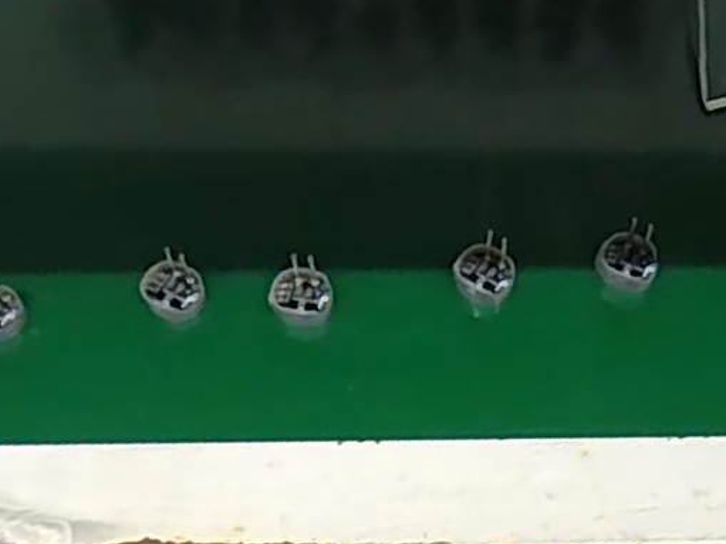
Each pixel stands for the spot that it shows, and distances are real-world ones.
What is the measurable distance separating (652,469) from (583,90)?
1.159 feet

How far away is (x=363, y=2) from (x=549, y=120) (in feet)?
0.507

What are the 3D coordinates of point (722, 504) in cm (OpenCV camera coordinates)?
(15.0, 9.7, 37.0)

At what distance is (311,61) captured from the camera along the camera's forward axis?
0.686m

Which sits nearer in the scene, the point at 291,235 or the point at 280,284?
the point at 280,284

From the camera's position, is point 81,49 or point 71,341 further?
point 81,49

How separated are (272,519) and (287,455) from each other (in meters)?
0.029

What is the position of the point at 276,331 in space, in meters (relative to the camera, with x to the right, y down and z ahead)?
(-0.042, 0.030, 0.466)

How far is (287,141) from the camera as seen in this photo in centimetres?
70.9

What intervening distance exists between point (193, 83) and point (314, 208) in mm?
124

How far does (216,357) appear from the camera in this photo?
1.553 feet

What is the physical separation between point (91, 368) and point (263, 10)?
30.7cm

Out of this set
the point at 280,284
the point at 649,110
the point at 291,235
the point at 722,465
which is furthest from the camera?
the point at 291,235

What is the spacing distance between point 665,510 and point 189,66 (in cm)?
47.0

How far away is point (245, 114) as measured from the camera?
0.703m

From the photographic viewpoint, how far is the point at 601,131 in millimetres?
675

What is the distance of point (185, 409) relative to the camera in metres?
0.475

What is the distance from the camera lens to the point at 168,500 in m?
0.398

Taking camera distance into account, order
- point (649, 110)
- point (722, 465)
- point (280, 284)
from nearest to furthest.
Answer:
point (722, 465) < point (280, 284) < point (649, 110)

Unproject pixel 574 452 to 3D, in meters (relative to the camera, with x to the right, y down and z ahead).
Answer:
(0.092, 0.078, 0.392)

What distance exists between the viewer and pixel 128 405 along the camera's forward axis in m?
0.479

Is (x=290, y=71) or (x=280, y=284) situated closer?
(x=280, y=284)

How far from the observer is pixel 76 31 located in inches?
26.43
